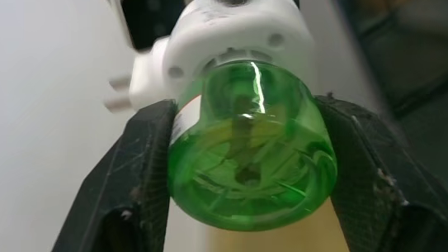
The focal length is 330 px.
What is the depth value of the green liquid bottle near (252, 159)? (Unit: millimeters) Looks like 79 mm.
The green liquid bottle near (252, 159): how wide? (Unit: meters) About 0.038 m.
